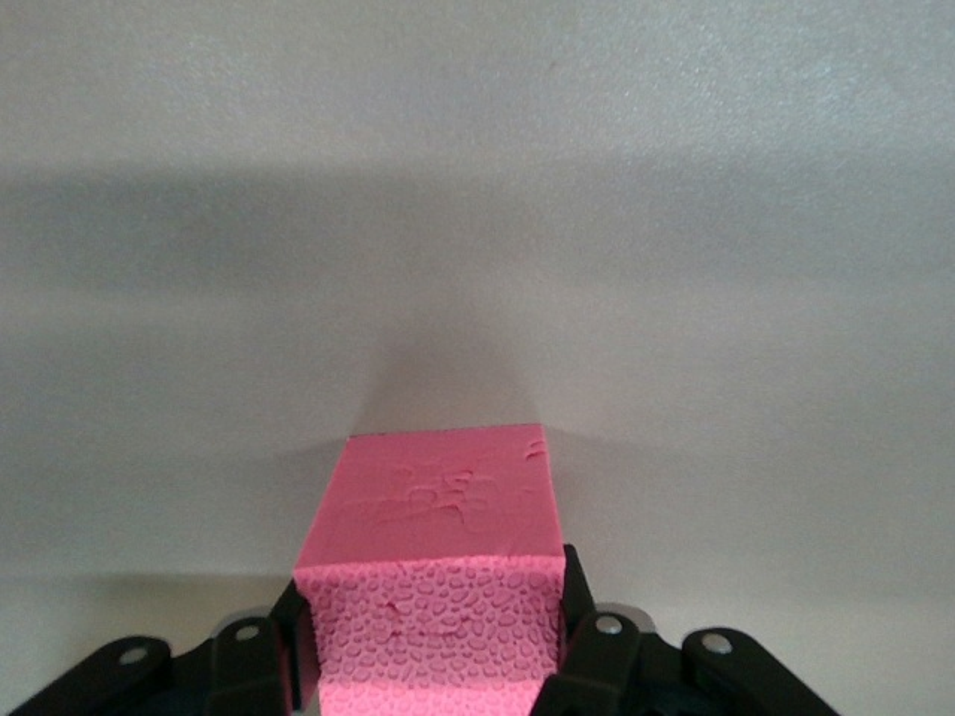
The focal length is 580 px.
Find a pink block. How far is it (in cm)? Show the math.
Location: (429, 570)
Edges: (294, 570), (563, 570)
Apparent size = 563 − 294 = 269 px
Real size ≈ 5.7 cm
Distance = focal length × real size ÷ apparent size = 580 × 5.7 ÷ 269 = 12.3 cm
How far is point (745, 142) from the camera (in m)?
0.146
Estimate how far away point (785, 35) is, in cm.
13.8
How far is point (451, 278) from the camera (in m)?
0.159
